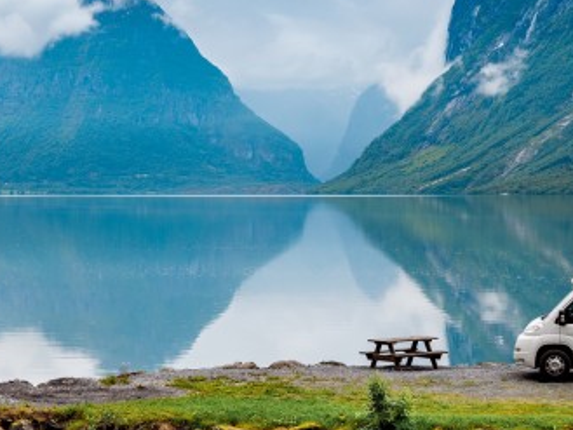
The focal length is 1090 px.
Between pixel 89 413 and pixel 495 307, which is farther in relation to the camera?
pixel 495 307

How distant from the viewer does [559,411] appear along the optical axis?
1035 inches

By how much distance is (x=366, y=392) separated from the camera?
30313 mm

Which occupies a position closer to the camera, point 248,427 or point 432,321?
point 248,427

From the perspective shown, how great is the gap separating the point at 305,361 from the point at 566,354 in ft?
49.1

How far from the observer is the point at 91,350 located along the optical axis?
47928mm

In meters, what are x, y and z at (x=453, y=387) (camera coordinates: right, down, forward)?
(4.81, 4.97, 31.38)

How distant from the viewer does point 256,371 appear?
116 ft

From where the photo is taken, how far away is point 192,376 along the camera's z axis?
3368 centimetres

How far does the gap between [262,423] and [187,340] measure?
2562 cm

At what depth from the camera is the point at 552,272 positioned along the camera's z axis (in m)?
75.1

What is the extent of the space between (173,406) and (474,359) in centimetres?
2034

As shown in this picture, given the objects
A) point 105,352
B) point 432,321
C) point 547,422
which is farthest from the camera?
point 432,321

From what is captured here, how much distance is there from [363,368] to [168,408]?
10.6 m

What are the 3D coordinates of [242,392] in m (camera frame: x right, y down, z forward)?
(-1.22, 4.97, 30.61)

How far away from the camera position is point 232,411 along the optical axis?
87.9ft

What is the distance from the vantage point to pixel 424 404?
27.8 m

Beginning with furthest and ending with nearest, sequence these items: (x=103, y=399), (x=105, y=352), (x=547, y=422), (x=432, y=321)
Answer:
(x=432, y=321), (x=105, y=352), (x=103, y=399), (x=547, y=422)

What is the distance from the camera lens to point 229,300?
67.5m

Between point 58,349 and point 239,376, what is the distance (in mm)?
16311

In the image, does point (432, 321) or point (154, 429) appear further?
point (432, 321)

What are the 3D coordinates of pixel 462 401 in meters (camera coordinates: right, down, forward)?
(4.63, 4.90, 28.67)

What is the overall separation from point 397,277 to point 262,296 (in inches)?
530
